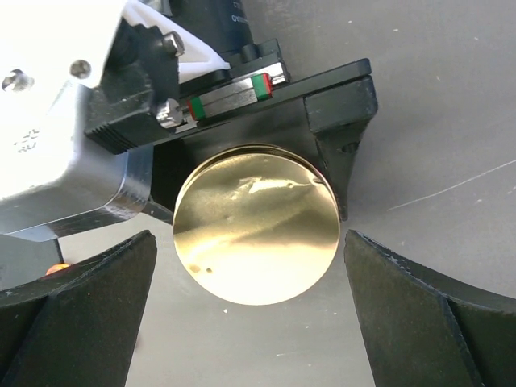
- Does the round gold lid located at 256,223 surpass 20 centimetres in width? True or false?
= False.
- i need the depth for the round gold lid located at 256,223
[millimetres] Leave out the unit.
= 156
